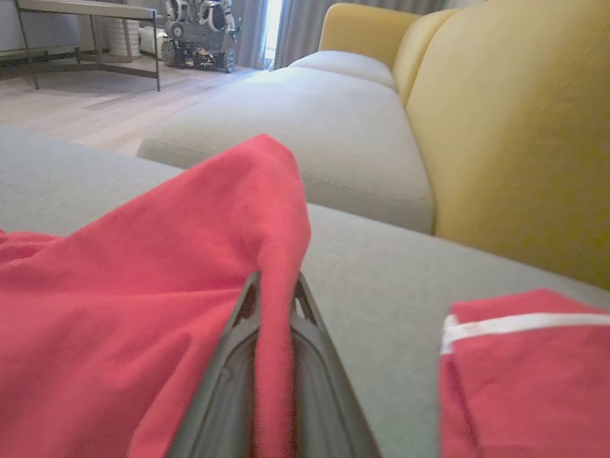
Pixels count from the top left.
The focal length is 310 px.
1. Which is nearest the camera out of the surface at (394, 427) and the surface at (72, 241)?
the surface at (72, 241)
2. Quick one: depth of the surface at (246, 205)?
0.106 m
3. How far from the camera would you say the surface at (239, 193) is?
0.111 m
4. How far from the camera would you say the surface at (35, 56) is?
2.079 m
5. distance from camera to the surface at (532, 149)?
0.423 m
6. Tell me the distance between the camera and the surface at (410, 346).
0.203 m
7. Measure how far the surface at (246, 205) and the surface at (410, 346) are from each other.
0.155 m
